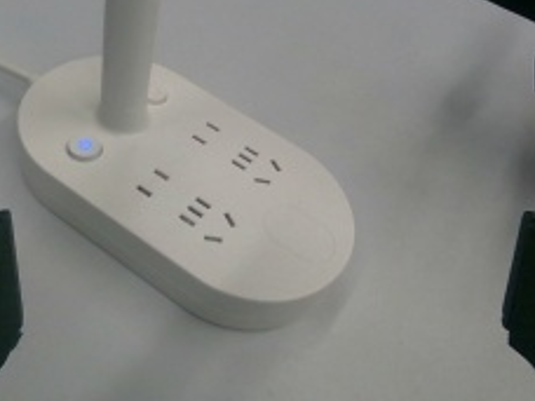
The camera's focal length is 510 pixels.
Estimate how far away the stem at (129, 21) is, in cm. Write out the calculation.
Physical size ≈ 2.1 cm
Endpoints: (105, 20), (157, 23)
Size in pixels = √((157 - 105)² + (23 - 20)²) = 52 px
Depth = focal length · physical size / size in pixels = 510 · 2.1 / 52 = 20.6 cm
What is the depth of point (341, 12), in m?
0.422
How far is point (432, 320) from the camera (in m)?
0.256
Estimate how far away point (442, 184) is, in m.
0.320
